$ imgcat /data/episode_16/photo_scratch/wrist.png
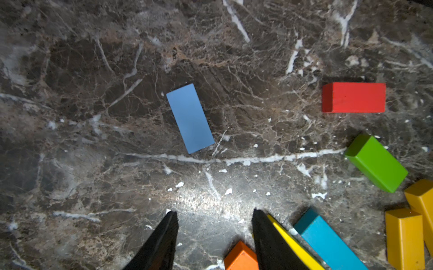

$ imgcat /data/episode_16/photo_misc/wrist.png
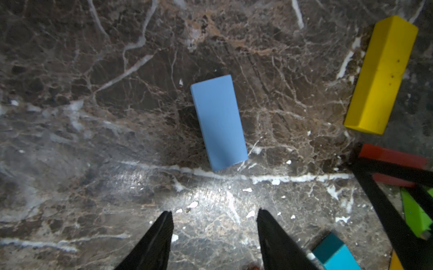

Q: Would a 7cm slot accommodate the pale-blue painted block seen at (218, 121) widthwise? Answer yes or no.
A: Yes
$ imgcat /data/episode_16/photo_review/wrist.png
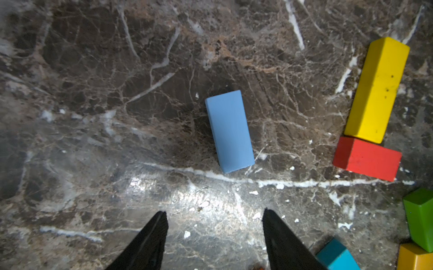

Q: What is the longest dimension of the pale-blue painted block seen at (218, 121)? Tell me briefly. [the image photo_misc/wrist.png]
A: My estimate is 6.0cm.
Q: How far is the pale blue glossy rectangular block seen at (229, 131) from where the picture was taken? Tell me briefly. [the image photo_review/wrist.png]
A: It's 12.4cm away.
